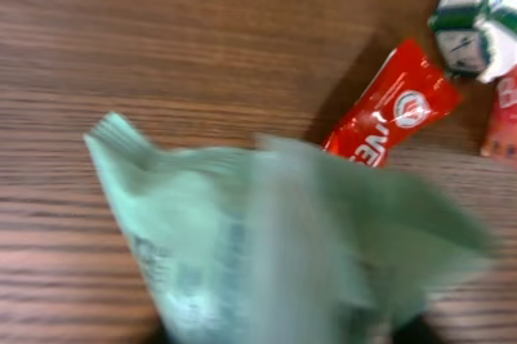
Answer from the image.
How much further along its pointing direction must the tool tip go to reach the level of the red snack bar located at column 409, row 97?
3.0 inches

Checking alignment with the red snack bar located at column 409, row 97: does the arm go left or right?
right

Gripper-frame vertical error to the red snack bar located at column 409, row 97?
up by 1.0 inches

